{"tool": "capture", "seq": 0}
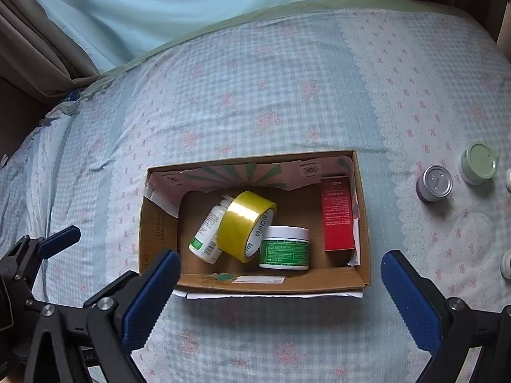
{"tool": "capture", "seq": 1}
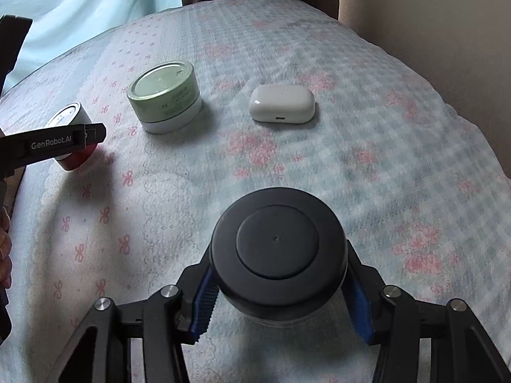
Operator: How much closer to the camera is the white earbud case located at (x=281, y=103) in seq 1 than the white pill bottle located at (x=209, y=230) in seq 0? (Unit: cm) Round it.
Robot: 15 cm
